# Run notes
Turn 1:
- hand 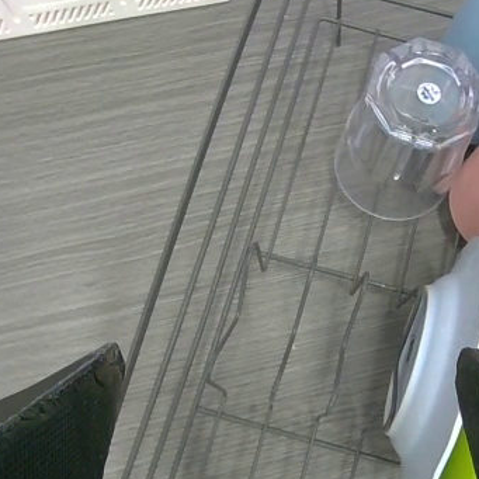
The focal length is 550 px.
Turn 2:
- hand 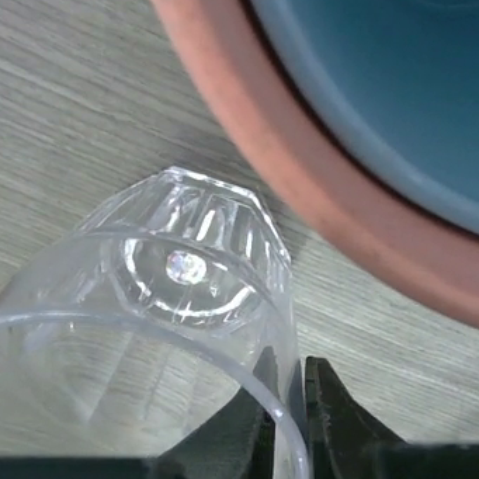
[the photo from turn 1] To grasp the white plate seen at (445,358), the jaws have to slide right.
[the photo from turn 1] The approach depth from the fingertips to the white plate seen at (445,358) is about 0.056m.
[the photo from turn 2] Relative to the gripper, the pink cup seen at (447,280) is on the right.
